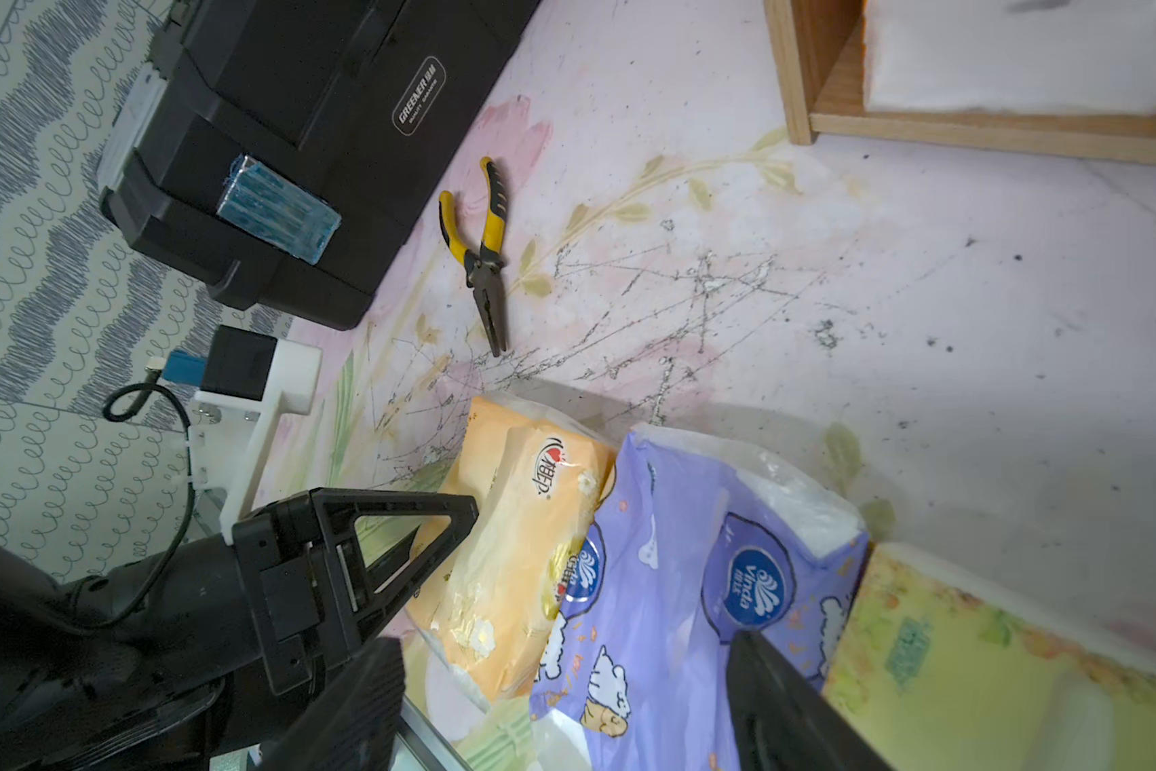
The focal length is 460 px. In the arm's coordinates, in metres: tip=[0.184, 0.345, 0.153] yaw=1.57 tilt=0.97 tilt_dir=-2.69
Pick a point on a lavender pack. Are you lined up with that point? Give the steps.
Lavender pack: at (676, 599)
Spot straight below the gripper: (700, 629)
Offset right in the image ≈ -0.009 m
Offset up in the image ≈ 0.010 m
Image right, in the arm's axes = (cos(yaw), sin(yaw)) = (cos(1.57), sin(1.57)) = (0.001, 1.000)
Image up, in the arm's axes = (-sin(yaw), cos(yaw)) = (-1.000, 0.001)
Move = offset right × image right + offset up × image up = -0.009 × (0.001, 1.000) + 0.010 × (-1.000, 0.001) = (-0.010, -0.009) m
Target = tip + move = (0.184, 0.345) + (-0.010, -0.009) = (0.174, 0.336) m
Distance to move = √((-0.010)² + (-0.009)²) = 0.013 m
Lined up (within 0.02 m)? 0.013 < 0.02, so yes
